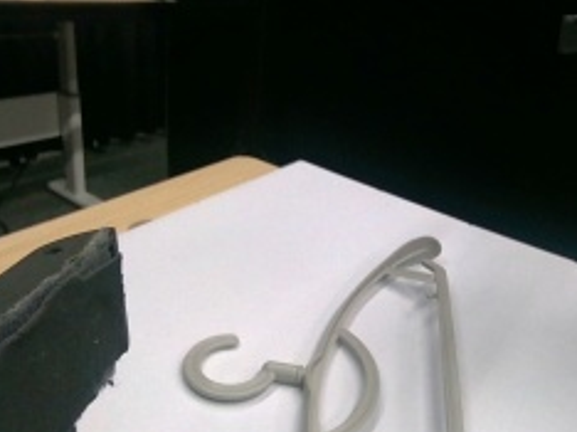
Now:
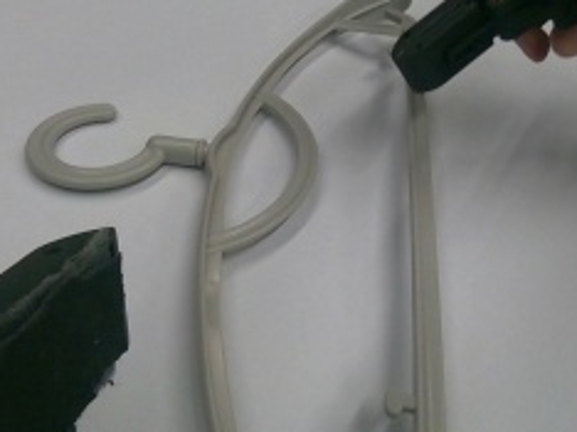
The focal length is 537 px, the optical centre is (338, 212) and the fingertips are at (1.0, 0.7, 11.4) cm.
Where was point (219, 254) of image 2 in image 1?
out of view
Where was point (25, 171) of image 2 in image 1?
[182, 383]
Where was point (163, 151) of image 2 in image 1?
[274, 373]
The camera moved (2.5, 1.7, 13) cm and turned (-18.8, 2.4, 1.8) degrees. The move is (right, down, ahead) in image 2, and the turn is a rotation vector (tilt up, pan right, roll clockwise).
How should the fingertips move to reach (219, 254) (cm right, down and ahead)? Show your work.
Match in image 1: out of view, so can't triangulate
Depth ≈ 22.3 cm
Right of the camera = (x - centre x) · depth / focal length = (219 - 338) · 22.3 / 537 = -4.9 cm
Down from the camera = (y - centre y) · depth / focal length = (254 - 212) · 22.3 / 537 = 1.7 cm
From the fingertips = (right, down, depth) - fingertips = (-4.9, 1.7, 22.3) - (1.0, 0.7, 11.4) = (-5.9, 1.0, 10.9) cm
Is that point where the fingertips would close? no
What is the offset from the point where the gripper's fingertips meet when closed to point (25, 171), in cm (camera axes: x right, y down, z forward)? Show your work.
Match in image 1: (182, 383)
Lens distortion: small
With the camera's turn undone = (182, 383) rotated by (18.8, -2.4, -1.8) degrees = (168, 207)
Parallax in x = 168 - 25 = 143 px
Pixels from centre = 168 - 338 = -170 px
Depth = (focal length · move right - pixels from centre · move ahead) / parallax = (537 · 2.5 - (-170) · 13) / 143 = (1342.5 - (-2210)) / 143 = 3552.5 / 143 = 24.8 cm
Right of the camera = (x - centre x) · depth / focal length = (25 - 338) · 24.8 / 537 = -14.5 cm
Down from the camera = (y - centre y) · depth / focal length = (171 - 212) · 24.8 / 537 = -1.9 cm
From the fingertips = (right, down, depth) - fingertips = (-14.5, -1.9, 24.8) - (1.0, 0.7, 11.4) = (-15.5, -2.6, 13.4) cm
Is that point where the fingertips would close? no
